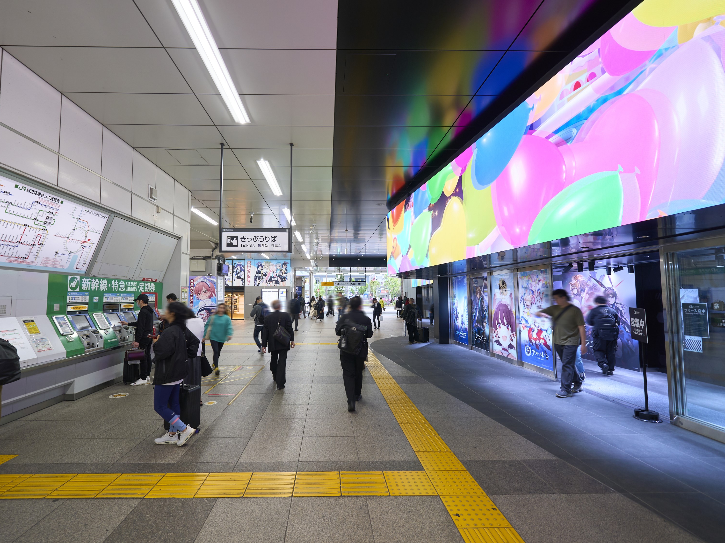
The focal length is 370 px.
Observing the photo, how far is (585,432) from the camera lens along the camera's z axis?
420 cm

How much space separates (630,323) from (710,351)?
746 mm

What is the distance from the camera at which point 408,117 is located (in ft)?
17.7

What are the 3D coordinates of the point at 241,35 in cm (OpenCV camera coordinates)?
(-125, -241, 367)

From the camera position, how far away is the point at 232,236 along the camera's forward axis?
689 centimetres

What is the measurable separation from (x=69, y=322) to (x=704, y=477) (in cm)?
731

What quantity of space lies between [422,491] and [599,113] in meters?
3.64

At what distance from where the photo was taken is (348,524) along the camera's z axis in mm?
2418

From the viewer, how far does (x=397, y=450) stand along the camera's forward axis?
11.7 feet

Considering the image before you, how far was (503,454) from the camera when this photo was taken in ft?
11.6

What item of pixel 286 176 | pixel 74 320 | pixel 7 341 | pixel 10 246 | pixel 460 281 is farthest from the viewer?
pixel 460 281

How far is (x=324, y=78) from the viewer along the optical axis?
14.5 feet

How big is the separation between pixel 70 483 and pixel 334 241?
545 inches

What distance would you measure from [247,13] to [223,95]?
1.31 meters

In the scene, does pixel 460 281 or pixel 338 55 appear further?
pixel 460 281

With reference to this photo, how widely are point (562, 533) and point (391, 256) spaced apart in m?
8.43

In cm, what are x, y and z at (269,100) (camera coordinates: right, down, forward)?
(-126, -229, 482)

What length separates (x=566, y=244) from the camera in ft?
15.6

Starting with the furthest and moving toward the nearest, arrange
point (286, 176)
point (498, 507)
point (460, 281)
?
point (460, 281), point (286, 176), point (498, 507)

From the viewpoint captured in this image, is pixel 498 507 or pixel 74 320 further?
pixel 74 320

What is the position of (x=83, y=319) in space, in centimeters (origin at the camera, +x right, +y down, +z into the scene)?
(-430, 74, 533)

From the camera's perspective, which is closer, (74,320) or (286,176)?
(74,320)

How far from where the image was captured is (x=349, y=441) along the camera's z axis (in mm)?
3774
